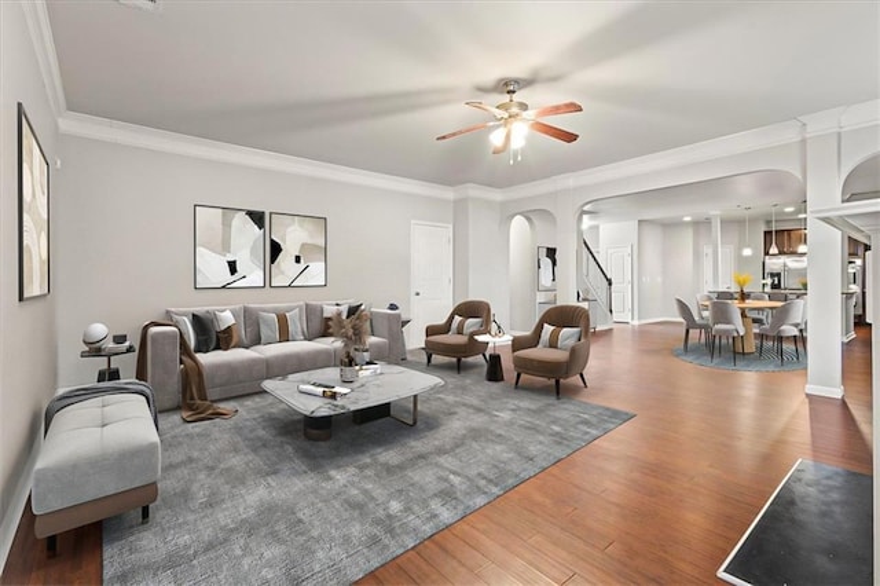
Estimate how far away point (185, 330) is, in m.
4.379
